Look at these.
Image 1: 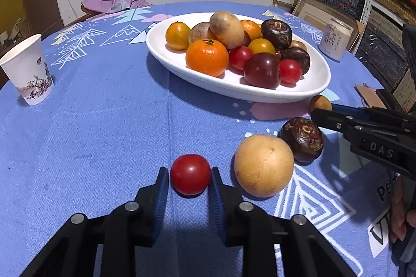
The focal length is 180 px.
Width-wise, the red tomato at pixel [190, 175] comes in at 3 centimetres.
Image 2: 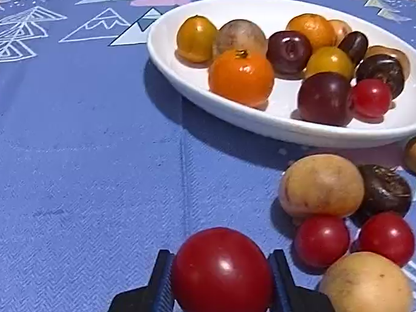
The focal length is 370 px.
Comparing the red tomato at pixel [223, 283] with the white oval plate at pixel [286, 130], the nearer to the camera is the red tomato.
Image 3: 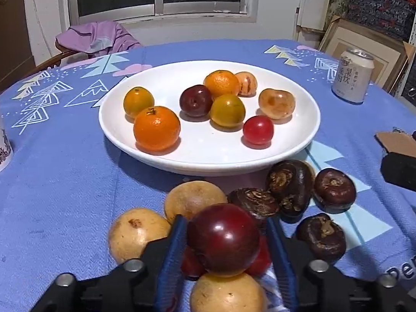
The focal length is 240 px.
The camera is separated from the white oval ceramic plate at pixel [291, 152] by 19 centimetres.
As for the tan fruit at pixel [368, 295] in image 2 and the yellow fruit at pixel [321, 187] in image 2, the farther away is the yellow fruit.
